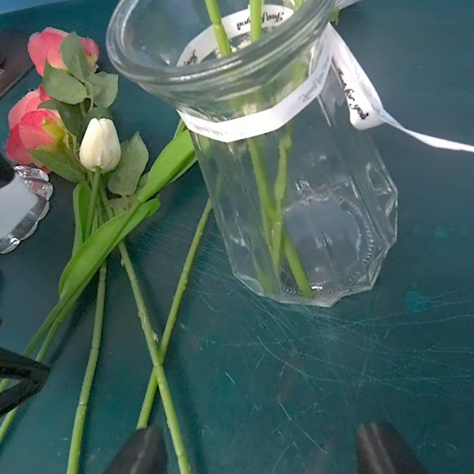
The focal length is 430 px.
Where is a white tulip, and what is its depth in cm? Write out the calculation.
Pixel: (98, 148)
Opposite edges: (97, 171), (104, 119)
Apparent size = √((104 − 97)² + (171 − 119)²) = 52 px
True size ≈ 4.4 cm
Depth = focal length × true size / apparent size = 430 × 4.4 / 52 = 36.4 cm
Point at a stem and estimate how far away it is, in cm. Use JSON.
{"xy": [150, 396], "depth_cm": 28.0}
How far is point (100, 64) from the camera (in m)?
0.525
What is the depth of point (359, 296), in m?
0.274
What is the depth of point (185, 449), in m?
0.258
